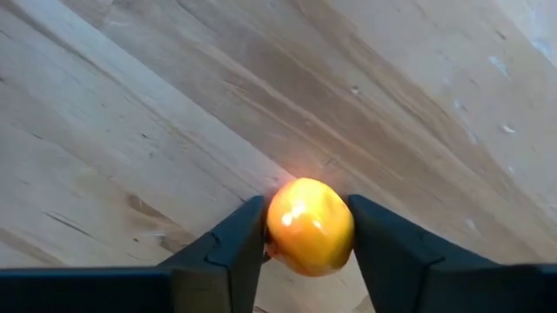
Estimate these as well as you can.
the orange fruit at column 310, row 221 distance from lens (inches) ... 3.5
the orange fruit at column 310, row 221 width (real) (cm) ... 2.8
